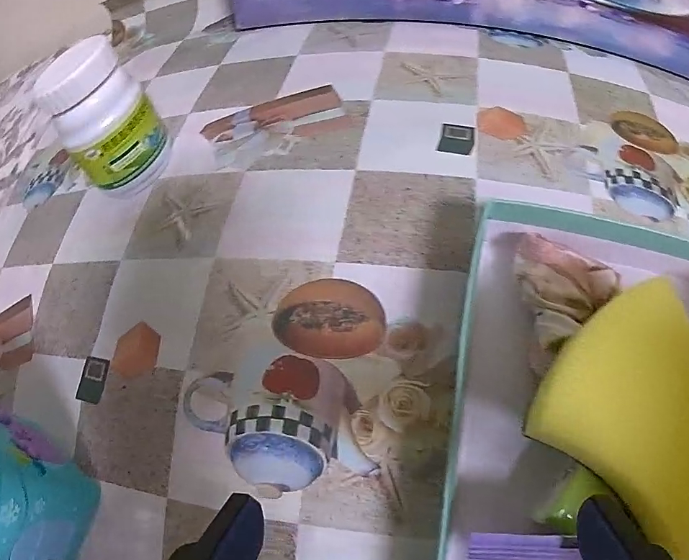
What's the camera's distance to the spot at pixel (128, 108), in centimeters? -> Around 22.3 cm.
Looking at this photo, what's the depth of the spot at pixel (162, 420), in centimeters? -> Around 19.6 cm.
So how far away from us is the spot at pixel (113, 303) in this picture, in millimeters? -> Around 233 mm.
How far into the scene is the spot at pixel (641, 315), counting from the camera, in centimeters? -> Around 12.4 cm.
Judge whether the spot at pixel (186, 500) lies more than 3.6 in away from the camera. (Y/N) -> Y.
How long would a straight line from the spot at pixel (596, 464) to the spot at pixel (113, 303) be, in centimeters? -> Around 25.0 cm.
